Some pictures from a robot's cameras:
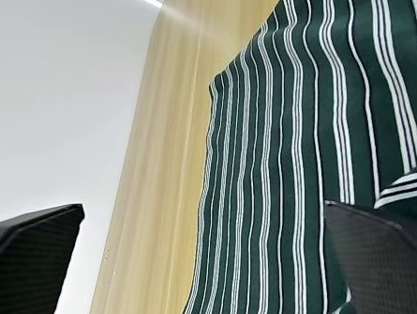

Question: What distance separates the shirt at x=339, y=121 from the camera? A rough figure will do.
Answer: 18 centimeters

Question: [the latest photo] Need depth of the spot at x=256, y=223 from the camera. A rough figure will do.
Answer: 22 centimeters

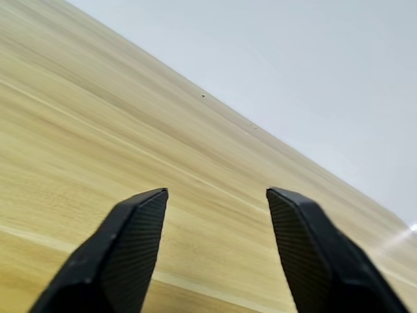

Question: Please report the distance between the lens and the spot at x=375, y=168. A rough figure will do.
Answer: 65 centimeters

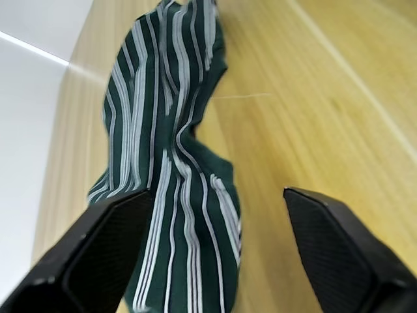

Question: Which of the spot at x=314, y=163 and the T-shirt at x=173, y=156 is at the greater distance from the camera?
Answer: the T-shirt at x=173, y=156

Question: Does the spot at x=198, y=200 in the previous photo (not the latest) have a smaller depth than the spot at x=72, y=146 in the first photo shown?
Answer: yes

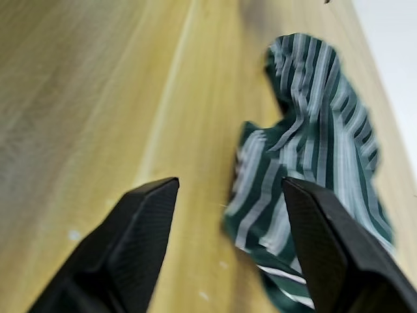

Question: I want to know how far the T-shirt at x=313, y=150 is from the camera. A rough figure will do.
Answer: 25 centimeters

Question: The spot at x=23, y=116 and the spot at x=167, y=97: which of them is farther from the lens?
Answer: the spot at x=167, y=97

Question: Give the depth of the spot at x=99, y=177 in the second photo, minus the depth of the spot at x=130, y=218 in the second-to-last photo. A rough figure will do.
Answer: 8 centimeters

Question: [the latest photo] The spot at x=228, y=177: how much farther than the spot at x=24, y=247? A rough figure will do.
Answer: 8 centimeters

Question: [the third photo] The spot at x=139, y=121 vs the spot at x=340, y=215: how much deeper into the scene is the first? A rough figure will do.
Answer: 15 centimeters

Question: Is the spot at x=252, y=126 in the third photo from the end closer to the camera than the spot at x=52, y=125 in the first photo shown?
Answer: yes

